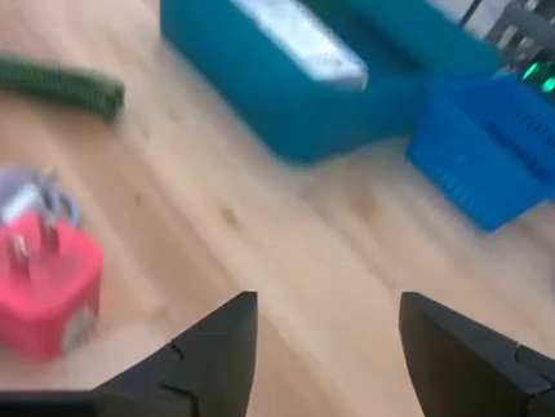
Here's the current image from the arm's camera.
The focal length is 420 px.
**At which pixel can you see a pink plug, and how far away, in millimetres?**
column 31, row 291, 131 millimeters

